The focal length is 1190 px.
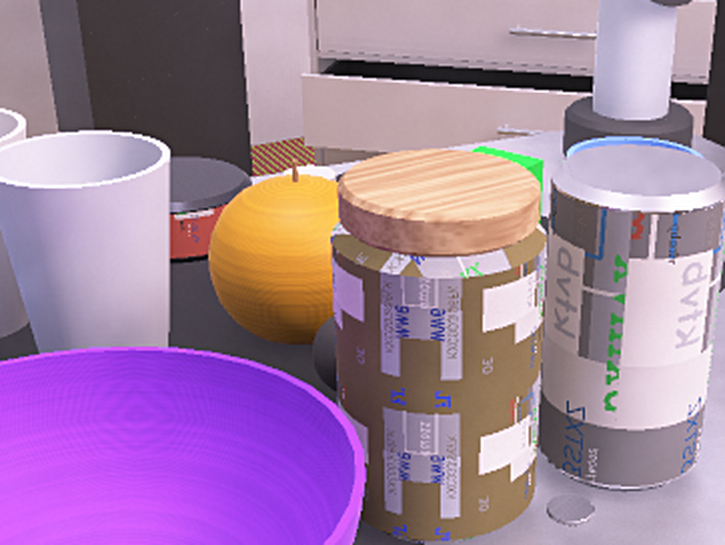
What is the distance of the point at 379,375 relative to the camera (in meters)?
0.399

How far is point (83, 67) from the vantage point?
7.855 feet

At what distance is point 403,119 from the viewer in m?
2.018

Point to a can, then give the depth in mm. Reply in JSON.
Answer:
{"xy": [629, 313], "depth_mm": 417}

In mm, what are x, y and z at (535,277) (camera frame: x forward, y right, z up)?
(396, 58, -2)

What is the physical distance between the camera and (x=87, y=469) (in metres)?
0.442

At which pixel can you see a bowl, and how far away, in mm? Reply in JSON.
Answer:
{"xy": [53, 543], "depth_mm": 426}

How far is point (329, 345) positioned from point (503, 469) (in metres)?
0.121

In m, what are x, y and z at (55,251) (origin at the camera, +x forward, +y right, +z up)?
(0.490, -0.120, 0.008)

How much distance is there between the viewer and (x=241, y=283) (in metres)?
0.539

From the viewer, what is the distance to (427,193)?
15.36 inches

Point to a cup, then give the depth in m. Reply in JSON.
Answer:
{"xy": [87, 235], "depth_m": 0.487}

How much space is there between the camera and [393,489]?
415 millimetres

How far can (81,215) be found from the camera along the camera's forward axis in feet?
1.584
